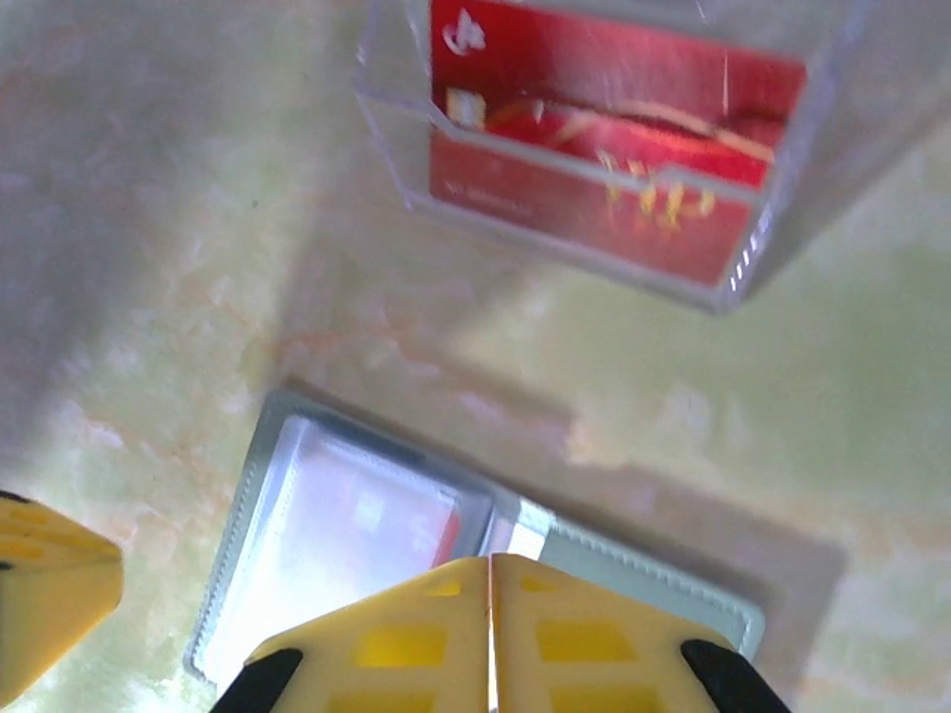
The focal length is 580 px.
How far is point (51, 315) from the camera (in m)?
0.235
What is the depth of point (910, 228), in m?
0.143
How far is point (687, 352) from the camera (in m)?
0.158
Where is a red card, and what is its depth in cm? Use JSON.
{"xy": [635, 100], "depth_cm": 12.5}
